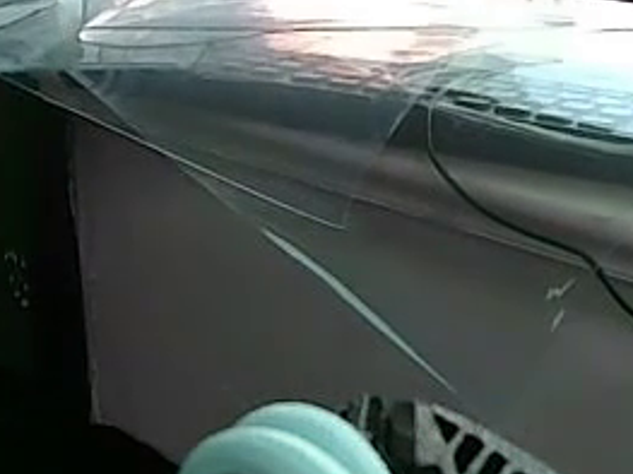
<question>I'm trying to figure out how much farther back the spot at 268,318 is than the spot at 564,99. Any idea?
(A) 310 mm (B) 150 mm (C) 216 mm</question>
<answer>B</answer>
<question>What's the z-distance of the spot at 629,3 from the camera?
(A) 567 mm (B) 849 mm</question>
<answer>B</answer>
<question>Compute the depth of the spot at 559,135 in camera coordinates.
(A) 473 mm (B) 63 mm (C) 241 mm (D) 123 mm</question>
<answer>A</answer>
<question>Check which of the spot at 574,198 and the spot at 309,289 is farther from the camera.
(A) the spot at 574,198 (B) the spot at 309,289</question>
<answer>B</answer>
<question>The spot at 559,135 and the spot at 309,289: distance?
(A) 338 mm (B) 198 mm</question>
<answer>B</answer>
